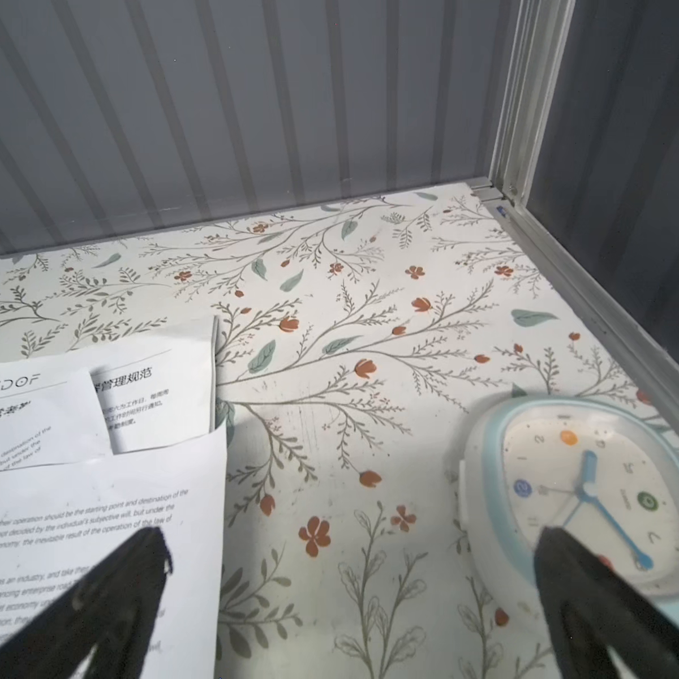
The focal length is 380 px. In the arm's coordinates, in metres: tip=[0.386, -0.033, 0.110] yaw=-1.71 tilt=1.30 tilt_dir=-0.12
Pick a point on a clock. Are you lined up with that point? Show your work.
Clock: pixel (593, 499)
Going straight down, the gripper lands at: (362, 646)
Offset right in the picture ≈ 0.103 m
Offset up in the picture ≈ 0.039 m
Picture right, in the arm's axes = (cos(yaw), sin(yaw)) = (cos(-1.71), sin(-1.71)) = (-0.139, -0.990)
Picture up, in the arm's axes = (-sin(yaw), cos(yaw)) = (0.990, -0.139)
Move = offset right × picture right + offset up × picture up = 0.103 × (-0.139, -0.990) + 0.039 × (0.990, -0.139) = (0.024, -0.107) m
Target = tip + move = (0.386, -0.033) + (0.024, -0.107) = (0.410, -0.140) m
Distance to move = √(0.024² + (-0.107)²) = 0.110 m
Lined up (within 0.02 m)? 0.110 ≥ 0.02, so no
